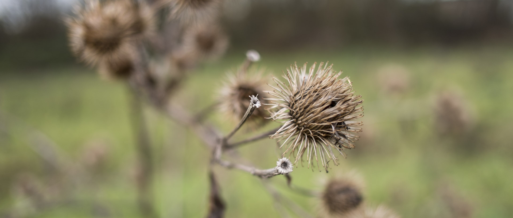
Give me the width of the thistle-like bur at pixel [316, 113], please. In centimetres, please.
2.9
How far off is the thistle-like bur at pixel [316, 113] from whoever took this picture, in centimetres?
9.5
